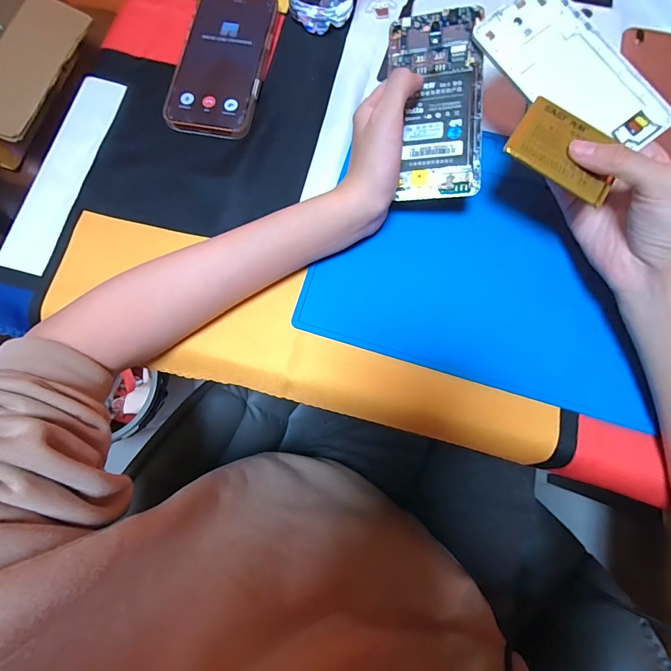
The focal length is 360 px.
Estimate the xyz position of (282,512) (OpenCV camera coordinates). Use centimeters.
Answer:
(-5.5, 17.7, 36.3)

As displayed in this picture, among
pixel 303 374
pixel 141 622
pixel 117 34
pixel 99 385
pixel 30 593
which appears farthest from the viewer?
pixel 117 34

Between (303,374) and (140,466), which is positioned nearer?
(303,374)

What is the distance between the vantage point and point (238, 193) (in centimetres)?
32.5

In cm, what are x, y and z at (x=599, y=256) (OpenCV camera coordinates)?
(19.3, -5.8, 27.3)

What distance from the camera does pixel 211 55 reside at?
0.340m

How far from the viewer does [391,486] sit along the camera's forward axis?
0.490m

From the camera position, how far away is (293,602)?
293mm

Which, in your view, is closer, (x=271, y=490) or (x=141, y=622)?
(x=141, y=622)

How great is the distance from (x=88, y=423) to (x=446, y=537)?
430mm

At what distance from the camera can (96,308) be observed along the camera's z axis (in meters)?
0.244

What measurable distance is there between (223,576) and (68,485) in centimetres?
15.2

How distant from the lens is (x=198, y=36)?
1.128 ft

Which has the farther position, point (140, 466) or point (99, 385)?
point (140, 466)

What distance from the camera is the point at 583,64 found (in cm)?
26.8

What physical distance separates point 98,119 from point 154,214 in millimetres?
125

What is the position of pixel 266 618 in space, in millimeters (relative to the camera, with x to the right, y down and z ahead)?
(-50, 202, 260)

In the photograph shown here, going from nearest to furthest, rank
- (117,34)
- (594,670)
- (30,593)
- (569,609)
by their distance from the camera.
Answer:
(30,593) → (117,34) → (594,670) → (569,609)

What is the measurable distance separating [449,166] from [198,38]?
28.2 cm

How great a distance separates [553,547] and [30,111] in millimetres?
1052

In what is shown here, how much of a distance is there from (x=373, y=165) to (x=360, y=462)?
37.9cm

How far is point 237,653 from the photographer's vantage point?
0.715 feet

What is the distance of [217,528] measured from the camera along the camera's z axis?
0.303 meters
